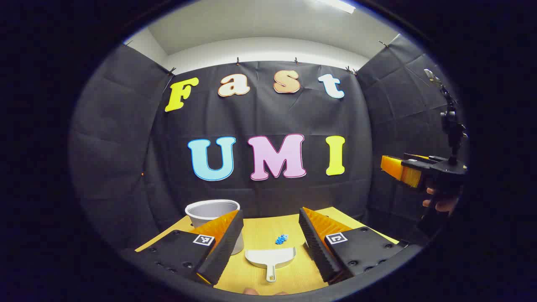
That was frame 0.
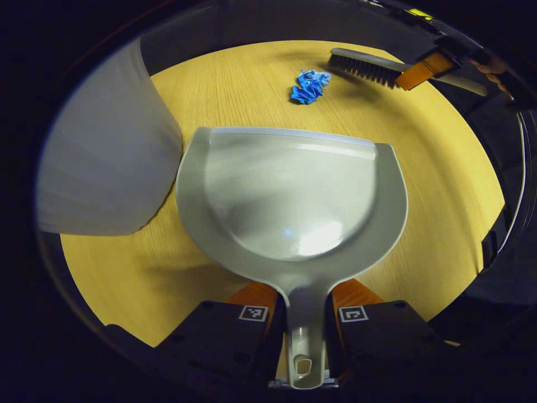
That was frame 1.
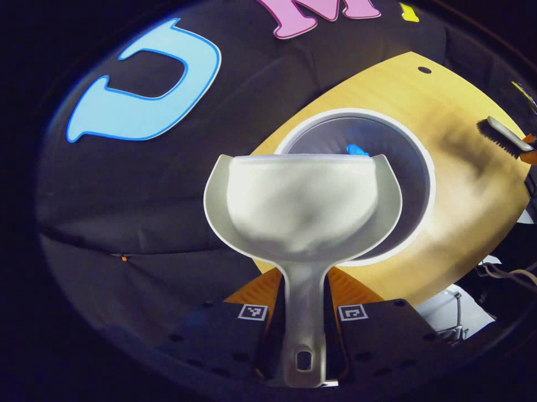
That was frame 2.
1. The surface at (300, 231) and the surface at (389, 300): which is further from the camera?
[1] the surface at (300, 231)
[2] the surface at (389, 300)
[1] the surface at (300, 231)
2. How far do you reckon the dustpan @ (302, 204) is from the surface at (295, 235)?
3 centimetres.
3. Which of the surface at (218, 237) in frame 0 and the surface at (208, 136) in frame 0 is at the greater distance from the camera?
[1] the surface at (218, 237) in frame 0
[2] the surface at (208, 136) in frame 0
[2] the surface at (208, 136) in frame 0
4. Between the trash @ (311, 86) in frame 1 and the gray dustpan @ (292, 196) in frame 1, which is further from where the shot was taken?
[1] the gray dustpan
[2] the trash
[2] the trash
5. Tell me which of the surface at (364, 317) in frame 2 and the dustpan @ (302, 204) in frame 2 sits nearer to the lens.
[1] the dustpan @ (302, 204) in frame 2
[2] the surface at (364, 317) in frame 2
[2] the surface at (364, 317) in frame 2
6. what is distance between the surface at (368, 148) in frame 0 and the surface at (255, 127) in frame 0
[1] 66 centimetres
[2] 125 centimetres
[1] 66 centimetres
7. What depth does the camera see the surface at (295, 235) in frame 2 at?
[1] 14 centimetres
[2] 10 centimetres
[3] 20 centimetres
[1] 14 centimetres
